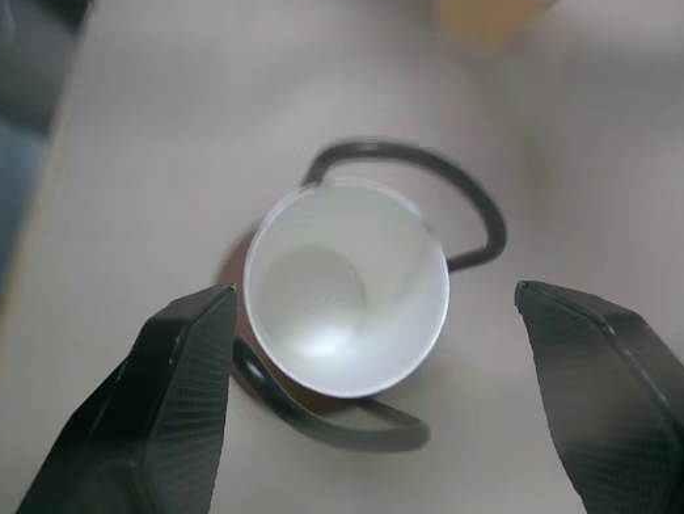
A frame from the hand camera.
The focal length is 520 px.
> Say the depth of the seated cup seen at 347,293. Don't guess: give "None" if it isn't shown.
Around 10.7 in
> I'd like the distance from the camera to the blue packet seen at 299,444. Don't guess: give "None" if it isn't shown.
None
